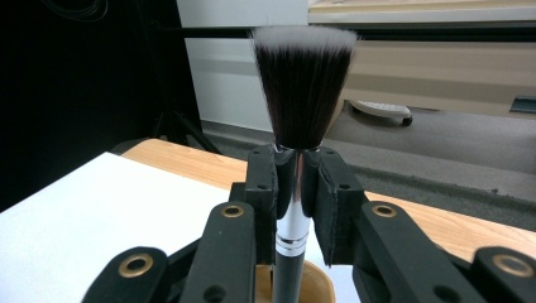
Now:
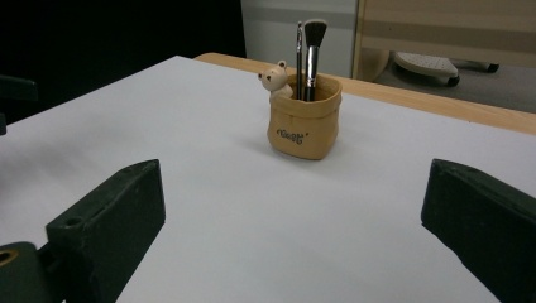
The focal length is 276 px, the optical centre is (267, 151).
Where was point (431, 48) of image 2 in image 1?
[386, 96]
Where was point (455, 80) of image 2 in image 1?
[409, 120]
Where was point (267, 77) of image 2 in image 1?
out of view
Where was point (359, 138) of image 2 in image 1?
out of view
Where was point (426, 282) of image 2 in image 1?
out of view
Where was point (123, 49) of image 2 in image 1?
[52, 117]
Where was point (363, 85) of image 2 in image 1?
hidden
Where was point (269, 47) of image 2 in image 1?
[224, 98]
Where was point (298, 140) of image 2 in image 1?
out of view
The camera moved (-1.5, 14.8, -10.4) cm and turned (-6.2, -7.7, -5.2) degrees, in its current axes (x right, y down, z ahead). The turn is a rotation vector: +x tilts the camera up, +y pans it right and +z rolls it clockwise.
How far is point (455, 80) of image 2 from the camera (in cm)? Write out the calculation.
In image 1: (409, 120)
Lens distortion: small
Corrected for the turn = (409, 120) rotated by (6.2, 7.7, 5.2) degrees = (467, 102)
Parallax in y = 102 − 80 = 22 px
Pixels from centre = 102 − 151 = -49 px
Depth = (focal length × move down − pixels from centre × move ahead) / parallax = (276 × 14.8 − (-49) × (-10.4)) / 22 = (4084.8 − 509.6) / 22 = 3575.2 / 22 = 162.5 cm
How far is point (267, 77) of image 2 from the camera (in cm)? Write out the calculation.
In image 1: out of view, so can't triangulate
Depth ≈ 27.9 cm
